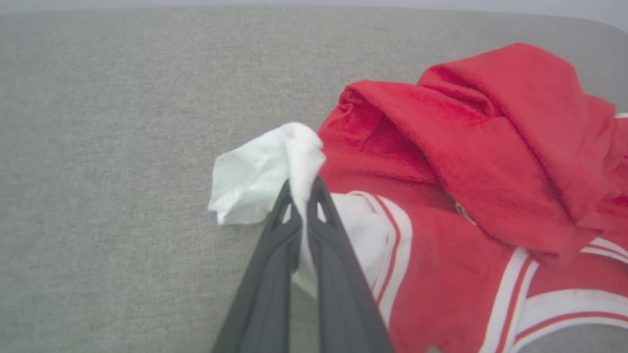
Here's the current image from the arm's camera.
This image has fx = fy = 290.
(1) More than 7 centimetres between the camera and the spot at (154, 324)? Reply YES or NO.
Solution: YES
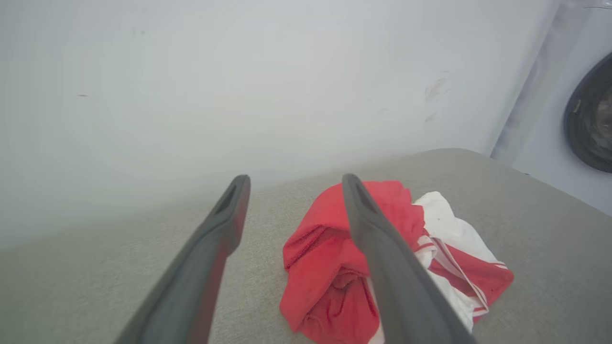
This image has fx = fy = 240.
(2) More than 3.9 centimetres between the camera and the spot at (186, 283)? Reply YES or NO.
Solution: YES
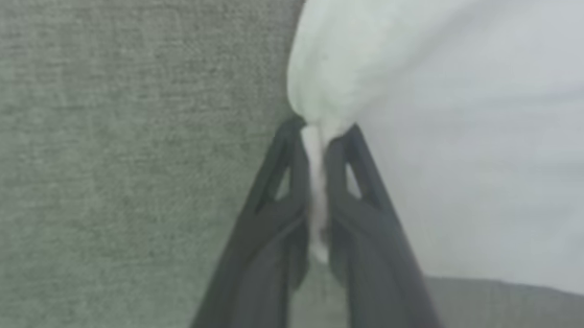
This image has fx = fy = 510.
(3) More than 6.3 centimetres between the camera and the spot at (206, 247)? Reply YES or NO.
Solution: YES
